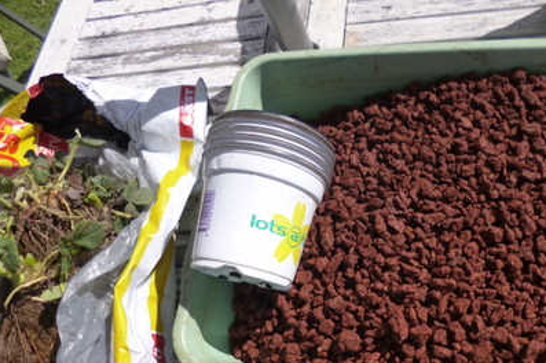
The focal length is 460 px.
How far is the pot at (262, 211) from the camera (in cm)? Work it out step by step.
Edge pixels: (277, 114), (243, 282)
True span ≈ 18.5 cm
Apparent span = √((277 - 243)² + (282 - 114)²) = 171 px
Distance from the camera = focal length · true span / apparent span = 460 · 18.5 / 171 = 49.8 cm
